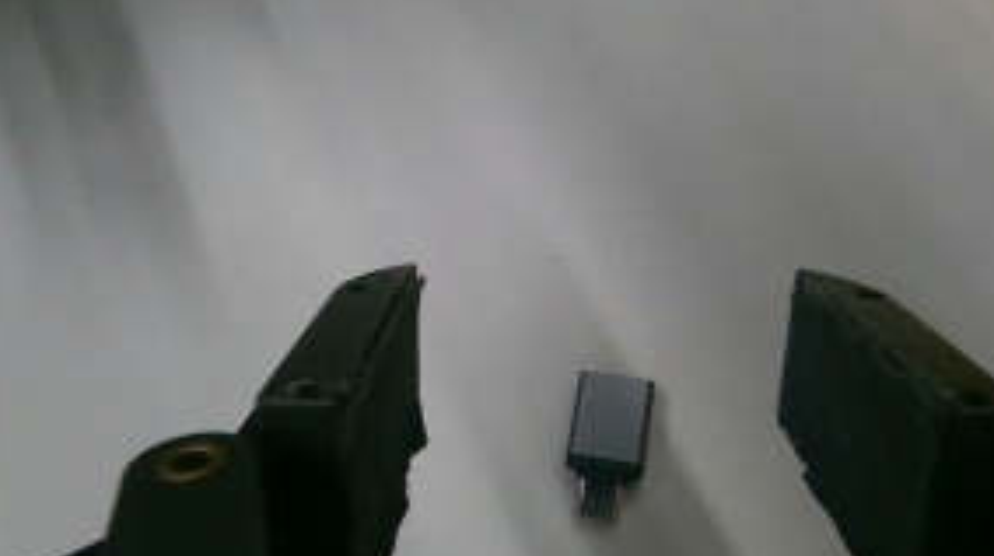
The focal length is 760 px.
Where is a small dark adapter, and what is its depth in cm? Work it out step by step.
Position in the image: (614, 396)
Endpoints: (597, 514), (618, 376)
Size in the image = sqrt((618 - 597)^2 + (514 - 376)^2) = 140 px
Actual size: about 2.6 cm
Distance = focal length * actual size / size in the image = 760 * 2.6 / 140 = 14.1 cm
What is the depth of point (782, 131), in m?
0.17
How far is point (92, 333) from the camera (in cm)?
16.8
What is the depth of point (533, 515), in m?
0.14
